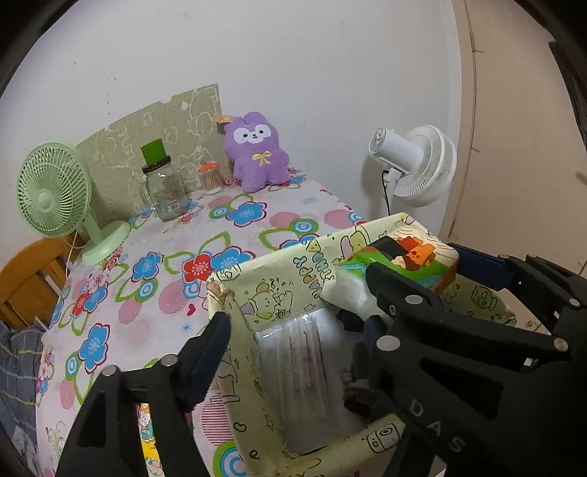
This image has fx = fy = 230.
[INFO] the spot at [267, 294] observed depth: 19.1 cm
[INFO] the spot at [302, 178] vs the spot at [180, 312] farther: the spot at [302, 178]
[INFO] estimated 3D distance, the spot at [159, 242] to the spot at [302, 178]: 35.8 cm
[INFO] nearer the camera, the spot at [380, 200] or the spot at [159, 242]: the spot at [159, 242]
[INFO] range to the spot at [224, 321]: 9.6 cm
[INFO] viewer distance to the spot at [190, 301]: 27.6 cm
